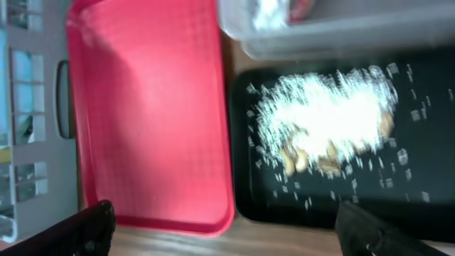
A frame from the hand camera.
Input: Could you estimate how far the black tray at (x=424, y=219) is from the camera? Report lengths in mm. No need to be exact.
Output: about 246 mm
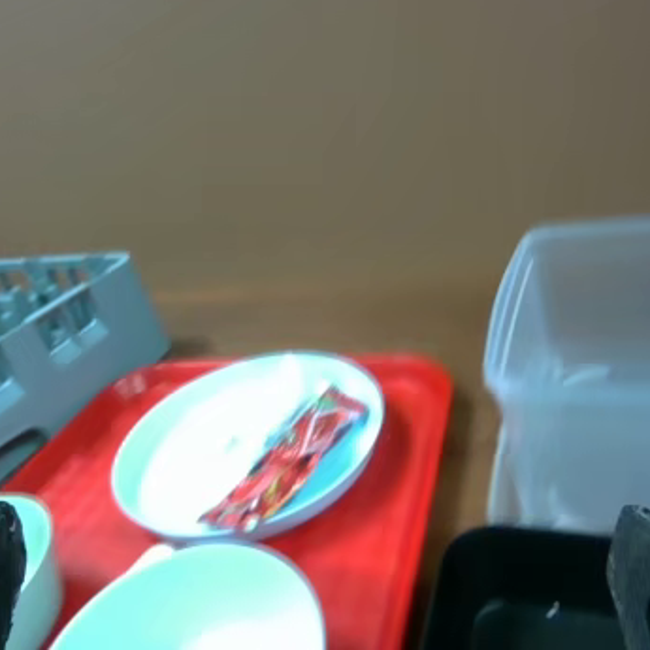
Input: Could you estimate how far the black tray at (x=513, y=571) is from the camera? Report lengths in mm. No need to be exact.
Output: about 271 mm
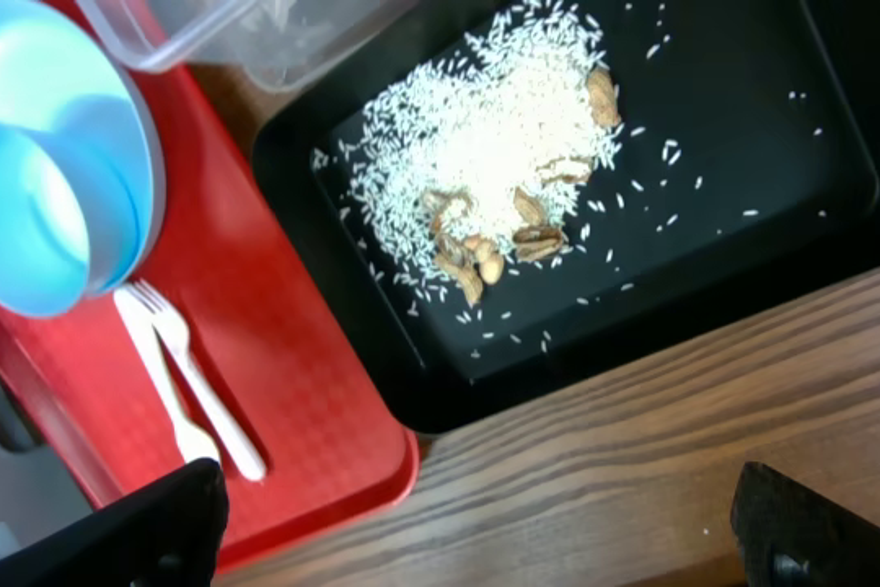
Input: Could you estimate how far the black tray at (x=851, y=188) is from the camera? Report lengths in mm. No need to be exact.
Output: about 235 mm
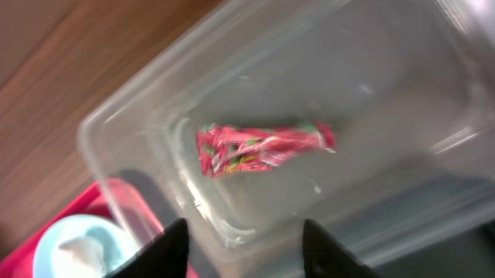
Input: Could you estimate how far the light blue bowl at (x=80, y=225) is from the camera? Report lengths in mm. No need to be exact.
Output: about 309 mm
